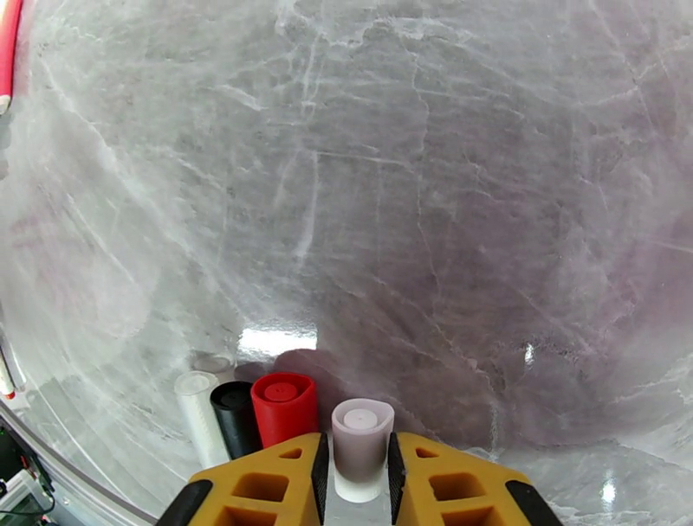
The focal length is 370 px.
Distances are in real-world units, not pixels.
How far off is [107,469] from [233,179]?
212 millimetres

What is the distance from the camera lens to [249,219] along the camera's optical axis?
0.302 feet

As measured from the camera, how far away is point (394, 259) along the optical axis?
8.6 centimetres

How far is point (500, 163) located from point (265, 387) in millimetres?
84

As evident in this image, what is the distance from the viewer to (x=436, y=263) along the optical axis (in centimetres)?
8.4

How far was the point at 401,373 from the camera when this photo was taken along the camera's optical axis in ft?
0.31

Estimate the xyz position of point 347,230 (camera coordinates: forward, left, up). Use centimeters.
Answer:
(8.7, 0.2, 0.8)

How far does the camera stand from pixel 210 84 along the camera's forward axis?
8.5 cm

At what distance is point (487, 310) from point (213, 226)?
75 millimetres

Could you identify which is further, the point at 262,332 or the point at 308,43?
the point at 262,332

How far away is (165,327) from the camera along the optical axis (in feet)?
0.36

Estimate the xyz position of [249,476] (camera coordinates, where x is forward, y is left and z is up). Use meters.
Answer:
(0.066, 0.023, -0.046)

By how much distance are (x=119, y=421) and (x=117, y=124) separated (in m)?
0.14

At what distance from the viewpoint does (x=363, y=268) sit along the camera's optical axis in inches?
3.49

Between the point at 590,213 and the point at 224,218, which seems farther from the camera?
the point at 224,218

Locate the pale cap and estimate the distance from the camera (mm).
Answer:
(362, 432), 85 mm

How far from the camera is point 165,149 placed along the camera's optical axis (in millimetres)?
93
